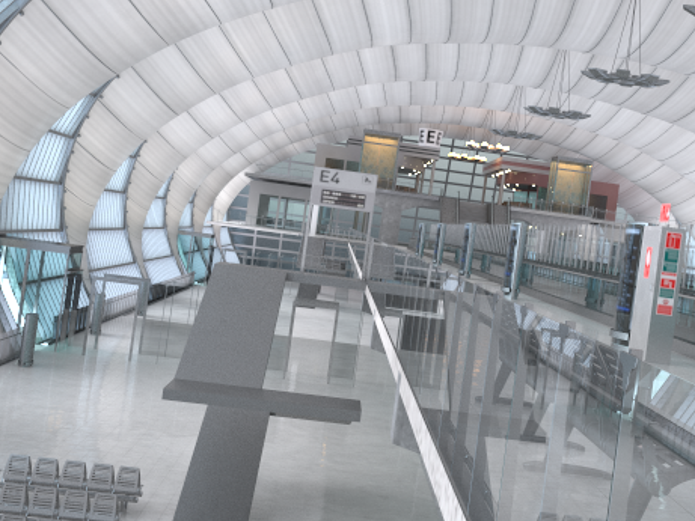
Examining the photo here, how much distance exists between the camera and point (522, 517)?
4.68 m

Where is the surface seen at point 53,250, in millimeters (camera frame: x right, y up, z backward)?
(-11117, 401, -52490)

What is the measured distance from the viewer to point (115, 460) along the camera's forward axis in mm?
32713

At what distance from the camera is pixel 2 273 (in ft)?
172

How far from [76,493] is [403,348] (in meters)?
13.5

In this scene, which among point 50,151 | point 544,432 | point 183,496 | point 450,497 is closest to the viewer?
point 544,432

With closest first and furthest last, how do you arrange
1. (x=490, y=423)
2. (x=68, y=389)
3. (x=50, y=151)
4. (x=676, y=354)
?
1. (x=490, y=423)
2. (x=676, y=354)
3. (x=68, y=389)
4. (x=50, y=151)

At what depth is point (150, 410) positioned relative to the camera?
4094cm

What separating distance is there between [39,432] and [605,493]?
33.1 meters

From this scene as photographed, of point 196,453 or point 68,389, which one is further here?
point 68,389

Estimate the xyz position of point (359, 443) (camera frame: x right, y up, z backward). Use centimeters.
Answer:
(38, -532, -3926)

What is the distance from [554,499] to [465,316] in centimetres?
346

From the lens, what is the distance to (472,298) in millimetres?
7274

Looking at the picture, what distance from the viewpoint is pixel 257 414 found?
31.3m

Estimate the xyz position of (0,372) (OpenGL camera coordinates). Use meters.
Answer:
(-11.22, -3.64, -45.24)

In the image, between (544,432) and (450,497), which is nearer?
(544,432)

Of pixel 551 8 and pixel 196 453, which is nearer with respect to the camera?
pixel 196 453

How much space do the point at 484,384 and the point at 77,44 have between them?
4182 cm

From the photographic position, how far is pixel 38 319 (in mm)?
52612

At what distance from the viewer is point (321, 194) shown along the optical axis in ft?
108

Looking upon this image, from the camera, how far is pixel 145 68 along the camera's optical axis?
6307 cm

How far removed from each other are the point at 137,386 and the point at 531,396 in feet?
137

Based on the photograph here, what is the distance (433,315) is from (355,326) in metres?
42.8
